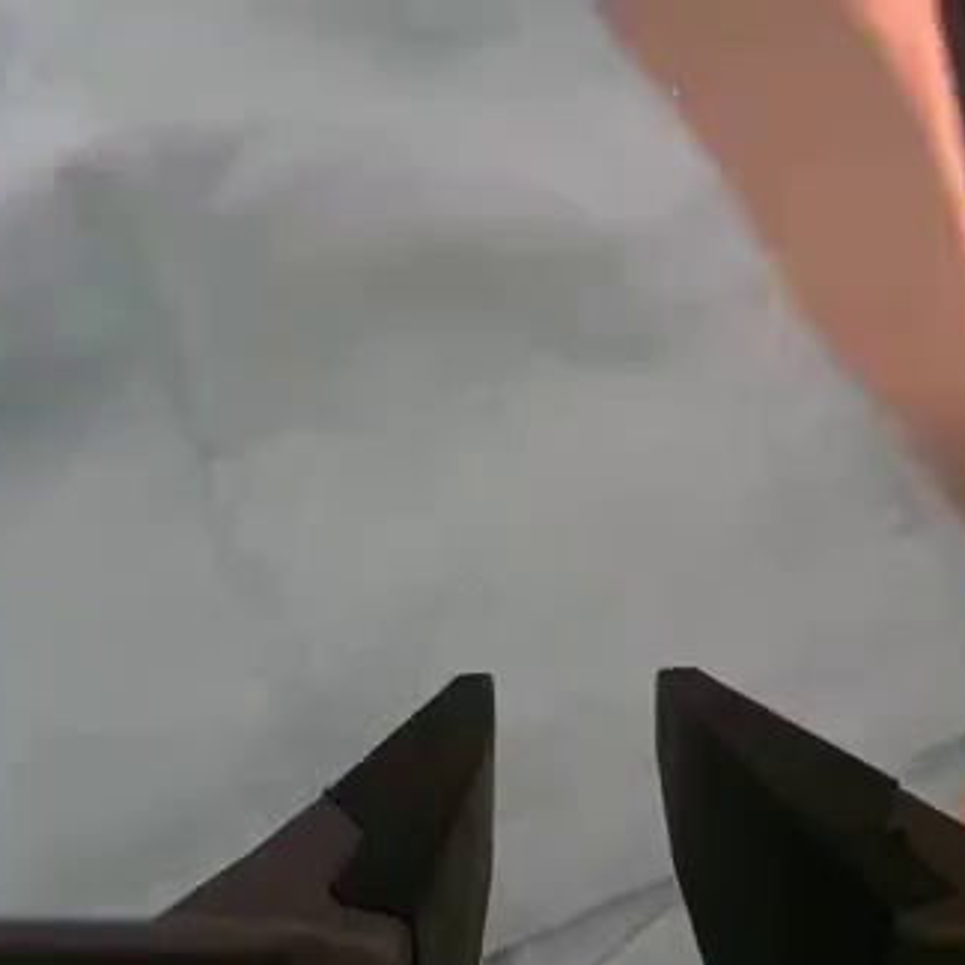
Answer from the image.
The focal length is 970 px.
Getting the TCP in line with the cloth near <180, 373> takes 6.3 centimetres to the left and 2.7 centimetres up.
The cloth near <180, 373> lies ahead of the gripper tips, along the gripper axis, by 6.6 centimetres.
